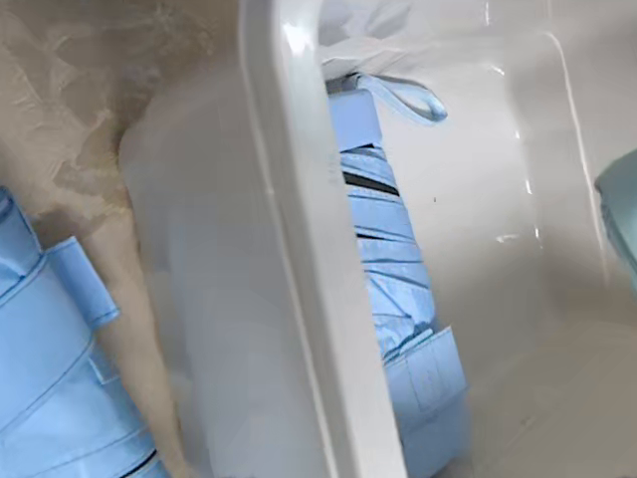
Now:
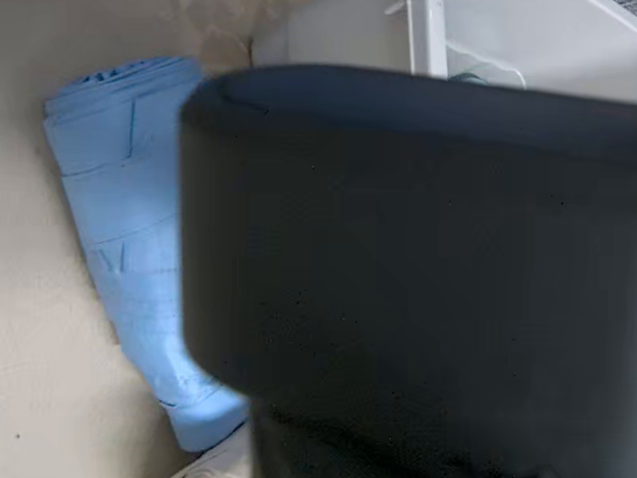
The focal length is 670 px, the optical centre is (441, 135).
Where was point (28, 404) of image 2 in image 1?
out of view
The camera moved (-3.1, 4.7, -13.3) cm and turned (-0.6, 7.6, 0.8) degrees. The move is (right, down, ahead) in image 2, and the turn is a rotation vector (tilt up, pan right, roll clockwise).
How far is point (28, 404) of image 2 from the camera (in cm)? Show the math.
Match in image 1: out of view, so can't triangulate
Depth by eye ~ 26.4 cm
